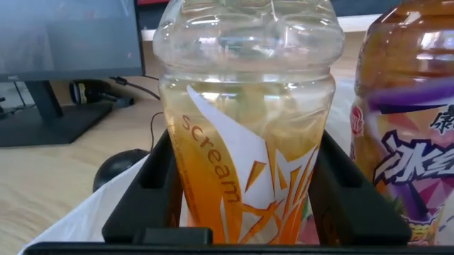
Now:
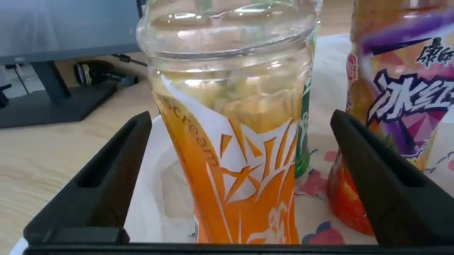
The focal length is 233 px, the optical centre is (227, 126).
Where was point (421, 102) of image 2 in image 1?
[434, 168]
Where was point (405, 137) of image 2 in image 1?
[416, 202]
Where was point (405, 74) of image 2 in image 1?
[417, 138]
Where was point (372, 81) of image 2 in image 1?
[380, 141]
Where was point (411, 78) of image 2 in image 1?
[424, 144]
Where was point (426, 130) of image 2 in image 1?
[440, 197]
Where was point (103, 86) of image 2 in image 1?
[98, 107]
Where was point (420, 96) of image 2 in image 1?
[433, 162]
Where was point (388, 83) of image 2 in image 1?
[398, 145]
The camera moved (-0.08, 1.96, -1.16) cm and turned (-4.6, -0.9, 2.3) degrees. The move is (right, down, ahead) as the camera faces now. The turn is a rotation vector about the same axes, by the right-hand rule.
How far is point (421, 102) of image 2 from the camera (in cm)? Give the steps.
Match in image 1: (434, 168)
Lens distortion: small
With the camera's turn undone = (434, 168) rotated by (4.6, 0.9, -2.3) degrees = (440, 141)
Disparity in y = 141 - 102 = 39 px
Pixels from centre = 141 - 126 = 15 px
Depth = (focal length * move down - pixels from centre * move ahead) / disparity = (233 * 1.96 - 15 * (-1.16)) / 39 = (456.68 - (-17.4)) / 39 = 474.08 / 39 = 12.2 cm
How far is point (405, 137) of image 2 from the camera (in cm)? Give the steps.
Match in image 1: (416, 202)
Lens distortion: small
With the camera's turn undone = (416, 202) rotated by (4.6, 0.9, -2.3) degrees = (421, 175)
Disparity in y = 175 - 137 = 38 px
Pixels from centre = 175 - 126 = 49 px
Depth = (focal length * move down - pixels from centre * move ahead) / disparity = (233 * 1.96 - 49 * (-1.16)) / 38 = (456.68 - (-56.84)) / 38 = 513.52 / 38 = 13.5 cm
